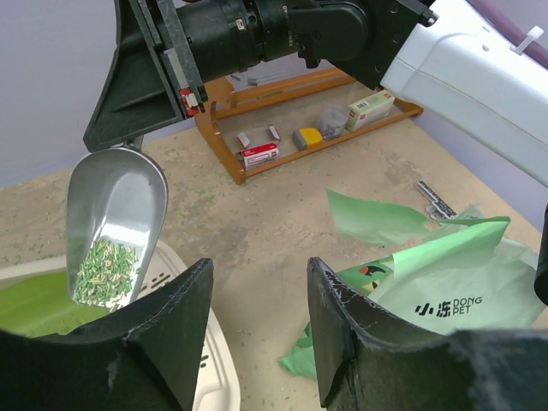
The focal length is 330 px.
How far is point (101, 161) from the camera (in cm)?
26.8
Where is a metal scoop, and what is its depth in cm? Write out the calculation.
Pixel: (116, 199)
Edges: (67, 222), (159, 231)
Apparent size = sqrt((159 - 67)**2 + (231 - 222)**2) = 92 px
Actual size ~ 7.4 cm
Distance from the camera = focal length * actual size / apparent size = 330 * 7.4 / 92 = 26.5 cm
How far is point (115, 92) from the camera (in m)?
0.250
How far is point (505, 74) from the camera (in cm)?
19.6
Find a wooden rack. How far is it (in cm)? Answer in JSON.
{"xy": [227, 103], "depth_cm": 50.9}
